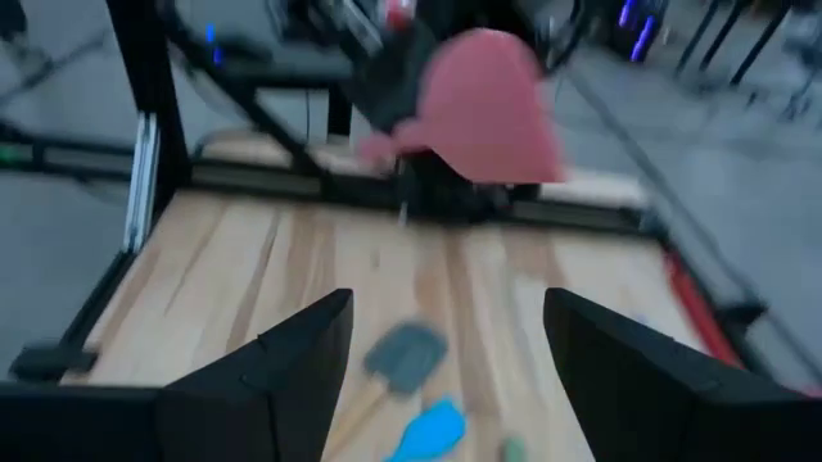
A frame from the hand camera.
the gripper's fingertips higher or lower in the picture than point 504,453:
higher
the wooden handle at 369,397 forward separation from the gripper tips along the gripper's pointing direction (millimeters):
221
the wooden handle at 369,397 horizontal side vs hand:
left
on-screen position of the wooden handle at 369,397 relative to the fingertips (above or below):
below
